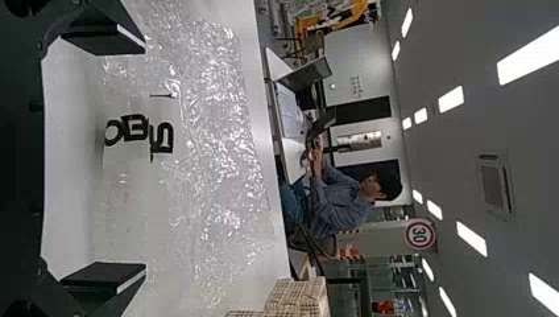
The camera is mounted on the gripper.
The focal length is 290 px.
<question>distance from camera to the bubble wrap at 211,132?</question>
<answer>Roughly 315 millimeters.</answer>
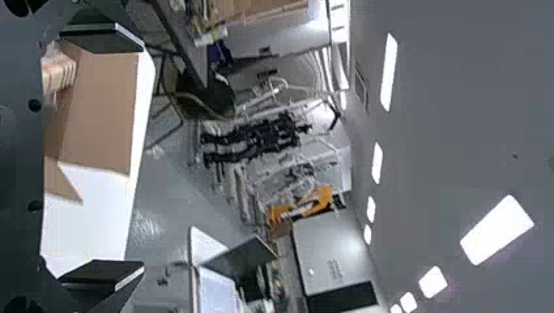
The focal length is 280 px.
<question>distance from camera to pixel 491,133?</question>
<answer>Roughly 2298 millimeters.</answer>
